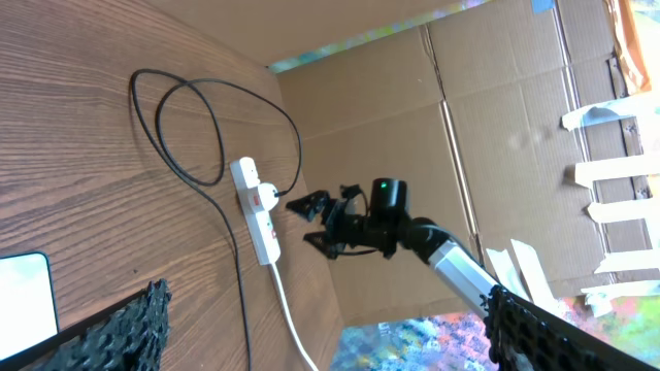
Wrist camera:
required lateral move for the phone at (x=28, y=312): left
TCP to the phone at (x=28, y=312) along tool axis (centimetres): 11.8
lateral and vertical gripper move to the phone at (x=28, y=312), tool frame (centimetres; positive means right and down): -23.6, 13.1
